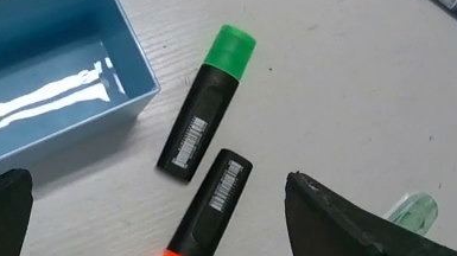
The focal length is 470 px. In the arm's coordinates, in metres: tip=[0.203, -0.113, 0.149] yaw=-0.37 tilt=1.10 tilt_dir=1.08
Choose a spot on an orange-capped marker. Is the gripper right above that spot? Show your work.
Orange-capped marker: pixel (200, 231)
Going straight down, the gripper lands at: (109, 201)
Offset right in the image ≈ 0.053 m
Offset up in the image ≈ -0.018 m
Image right, in the arm's axes = (cos(yaw), sin(yaw)) = (cos(-0.37), sin(-0.37)) = (0.932, -0.362)
Image up, in the arm's axes = (-sin(yaw), cos(yaw)) = (0.362, 0.932)
Move = offset right × image right + offset up × image up = 0.053 × (0.932, -0.362) + (-0.018) × (0.362, 0.932) = (0.043, -0.036) m
Goal = tip + move = (0.203, -0.113) + (0.043, -0.036) = (0.246, -0.149) m
Length of the move = √(0.043² + (-0.036)²) = 0.056 m
Lined up (within 0.02 m)? 0.056 ≥ 0.02, so no
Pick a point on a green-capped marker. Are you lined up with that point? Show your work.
Green-capped marker: pixel (205, 107)
Going straight down, the gripper lands at: (109, 201)
Offset right in the image ≈ 0.057 m
Offset up in the image ≈ 0.058 m
Image right, in the arm's axes = (cos(yaw), sin(yaw)) = (cos(-0.37), sin(-0.37)) = (0.932, -0.362)
Image up, in the arm's axes = (-sin(yaw), cos(yaw)) = (0.362, 0.932)
Move = offset right × image right + offset up × image up = 0.057 × (0.932, -0.362) + 0.058 × (0.362, 0.932) = (0.074, 0.033) m
Goal = tip + move = (0.203, -0.113) + (0.074, 0.033) = (0.277, -0.080) m
Length of the move = √(0.074² + 0.033²) = 0.081 m
Lined up (within 0.02 m)? 0.081 ≥ 0.02, so no
